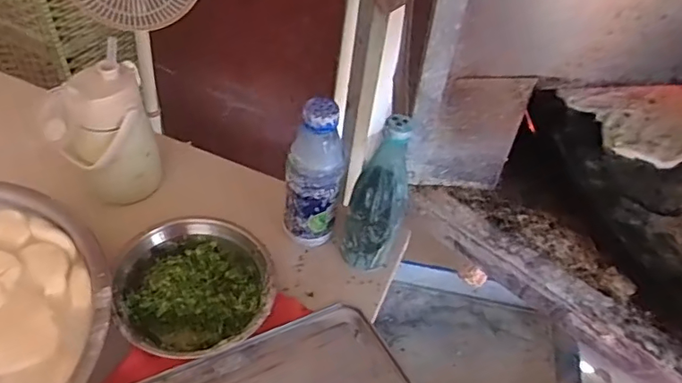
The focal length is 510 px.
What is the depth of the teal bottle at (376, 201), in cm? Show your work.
Edge pixels: (396, 114), (364, 270)
Real size ≈ 19.5 cm
Size in pixels = √((396 - 364)² + (270 - 114)²) = 159 px
Depth = focal length × real size / size in pixels = 510 × 19.5 / 159 = 62.5 cm
